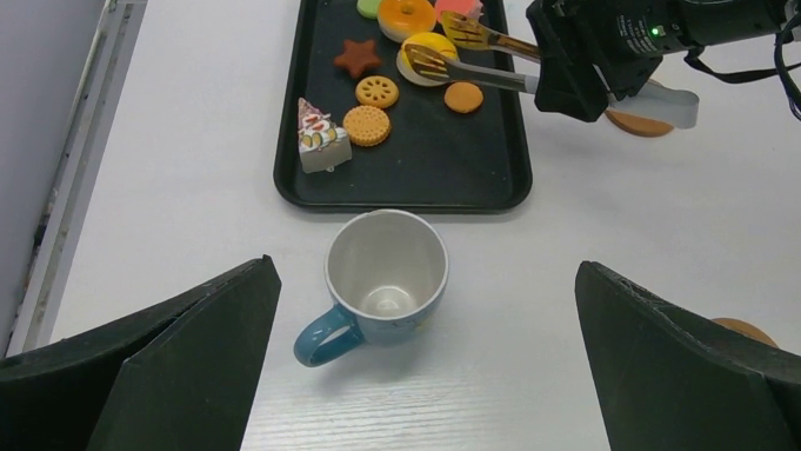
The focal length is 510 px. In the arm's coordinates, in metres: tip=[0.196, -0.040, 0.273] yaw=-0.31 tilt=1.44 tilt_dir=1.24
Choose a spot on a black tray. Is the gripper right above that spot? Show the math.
Black tray: at (449, 166)
Going straight down, the gripper lands at: (409, 423)
Gap right in the picture ≈ 0.030 m
Gap up in the picture ≈ 0.241 m
Picture right, in the arm's axes = (cos(yaw), sin(yaw)) = (cos(-0.31), sin(-0.31)) = (0.952, -0.305)
Picture up, in the arm's axes = (-sin(yaw), cos(yaw)) = (0.305, 0.952)
Move = gap right × picture right + gap up × picture up = 0.030 × (0.952, -0.305) + 0.241 × (0.305, 0.952) = (0.102, 0.220) m
New position = tip + move = (0.196, -0.040) + (0.102, 0.220) = (0.298, 0.180) m
Distance to move = √(0.102² + 0.220²) = 0.242 m
Lined up (within 0.02 m)? 0.242 ≥ 0.02, so no
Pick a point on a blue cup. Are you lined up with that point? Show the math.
Blue cup: at (387, 257)
Going straight down, the gripper lands at: (409, 423)
Gap right in the picture ≈ -0.022 m
Gap up in the picture ≈ 0.112 m
Picture right, in the arm's axes = (cos(yaw), sin(yaw)) = (cos(-0.31), sin(-0.31)) = (0.952, -0.305)
Picture up, in the arm's axes = (-sin(yaw), cos(yaw)) = (0.305, 0.952)
Move = gap right × picture right + gap up × picture up = -0.022 × (0.952, -0.305) + 0.112 × (0.305, 0.952) = (0.013, 0.113) m
New position = tip + move = (0.196, -0.040) + (0.013, 0.113) = (0.209, 0.073) m
Distance to move = √(0.013² + 0.113²) = 0.114 m
Lined up (within 0.02 m)? 0.114 ≥ 0.02, so no
